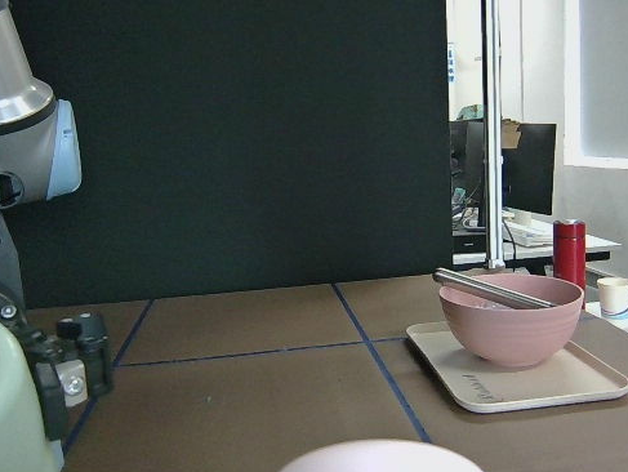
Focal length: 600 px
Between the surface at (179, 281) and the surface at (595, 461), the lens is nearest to the surface at (595, 461).
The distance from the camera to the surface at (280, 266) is 1.34 metres.
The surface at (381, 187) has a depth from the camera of 1.36 metres.
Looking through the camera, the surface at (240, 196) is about 1.31 metres away.
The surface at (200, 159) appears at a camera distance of 1.29 metres.
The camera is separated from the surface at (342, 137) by 1.33 metres.
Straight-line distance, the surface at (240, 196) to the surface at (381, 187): 0.32 metres.
